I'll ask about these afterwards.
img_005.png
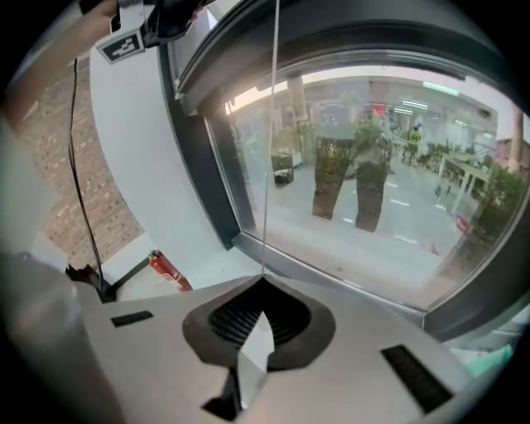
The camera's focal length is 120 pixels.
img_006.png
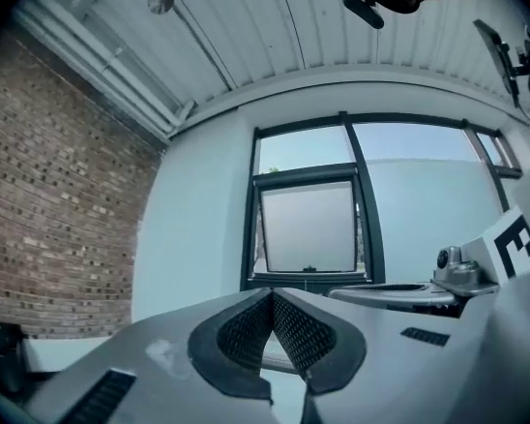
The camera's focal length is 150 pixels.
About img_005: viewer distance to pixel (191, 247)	51.4 cm
